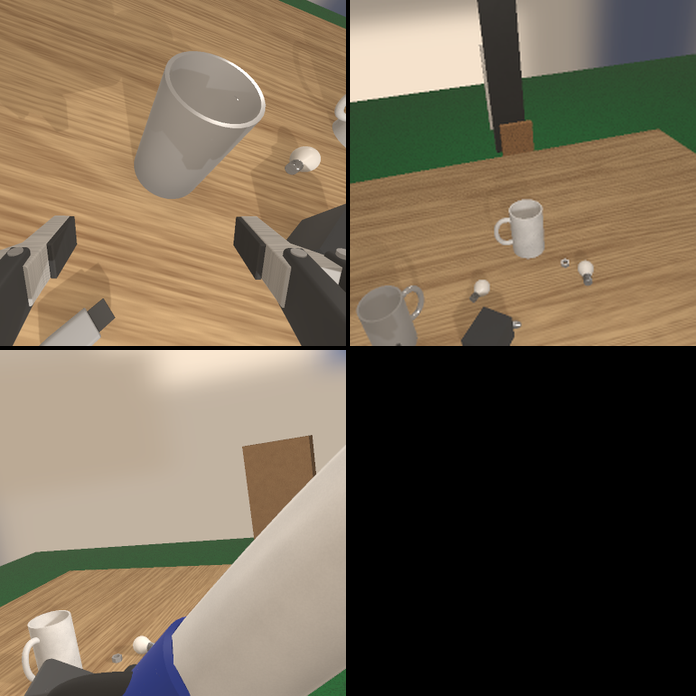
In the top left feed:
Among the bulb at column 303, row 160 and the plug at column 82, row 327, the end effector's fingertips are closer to the plug.
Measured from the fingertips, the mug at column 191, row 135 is 6.1 cm away.
